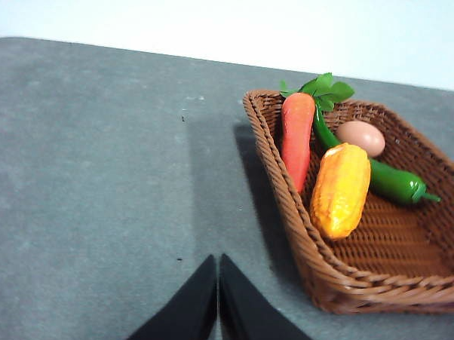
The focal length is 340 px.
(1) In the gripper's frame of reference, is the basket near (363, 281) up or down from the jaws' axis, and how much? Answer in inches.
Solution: down: 2.1 inches
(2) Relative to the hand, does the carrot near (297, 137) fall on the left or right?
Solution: right
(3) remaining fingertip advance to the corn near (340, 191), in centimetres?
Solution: 15.7 centimetres
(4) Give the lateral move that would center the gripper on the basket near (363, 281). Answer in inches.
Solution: right: 3.3 inches
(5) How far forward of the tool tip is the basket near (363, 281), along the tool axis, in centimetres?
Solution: 6.1 centimetres
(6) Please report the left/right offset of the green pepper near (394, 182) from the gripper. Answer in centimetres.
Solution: right: 17.5 centimetres
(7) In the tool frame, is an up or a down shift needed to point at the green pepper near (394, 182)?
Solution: down
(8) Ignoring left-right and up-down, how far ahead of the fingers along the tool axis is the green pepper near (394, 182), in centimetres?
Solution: 21.8 centimetres
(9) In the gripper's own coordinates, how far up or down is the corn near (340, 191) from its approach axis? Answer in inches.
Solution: down: 1.4 inches
